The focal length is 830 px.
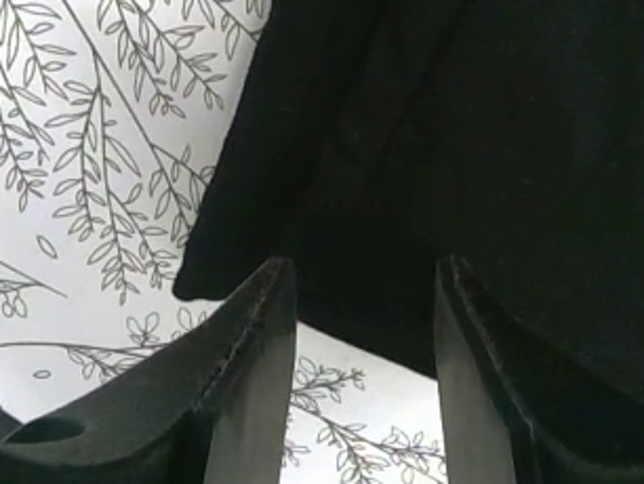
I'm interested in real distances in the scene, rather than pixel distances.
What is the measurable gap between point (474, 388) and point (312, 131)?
7.1 centimetres

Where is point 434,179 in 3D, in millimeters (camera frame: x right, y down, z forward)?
(21, -11, 150)

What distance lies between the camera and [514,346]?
0.10 m

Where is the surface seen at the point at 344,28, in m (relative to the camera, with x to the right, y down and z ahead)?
(0.004, -0.037, 0.140)

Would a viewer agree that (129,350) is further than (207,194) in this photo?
Yes

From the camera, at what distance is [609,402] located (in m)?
0.08

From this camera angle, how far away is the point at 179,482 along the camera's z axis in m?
0.07

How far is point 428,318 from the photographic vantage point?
0.17m

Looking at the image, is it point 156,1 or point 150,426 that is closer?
point 150,426

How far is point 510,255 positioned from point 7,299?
108 mm

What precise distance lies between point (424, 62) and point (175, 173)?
0.06 metres

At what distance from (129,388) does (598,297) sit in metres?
0.10

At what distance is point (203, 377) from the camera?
92 mm

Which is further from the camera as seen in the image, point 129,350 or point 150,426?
point 129,350

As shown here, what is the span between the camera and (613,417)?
0.257ft

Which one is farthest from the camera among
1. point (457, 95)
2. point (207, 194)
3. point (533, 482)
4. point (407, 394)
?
point (407, 394)

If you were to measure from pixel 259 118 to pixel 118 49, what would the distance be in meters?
0.03

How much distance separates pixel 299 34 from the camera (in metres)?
0.14

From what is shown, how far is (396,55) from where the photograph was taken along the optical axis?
0.457ft

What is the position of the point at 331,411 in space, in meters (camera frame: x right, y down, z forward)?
(0.002, 0.037, 0.187)

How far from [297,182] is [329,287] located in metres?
0.02

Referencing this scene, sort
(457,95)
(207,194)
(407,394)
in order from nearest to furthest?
(457,95) → (207,194) → (407,394)

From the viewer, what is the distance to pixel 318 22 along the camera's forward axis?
14.0 cm
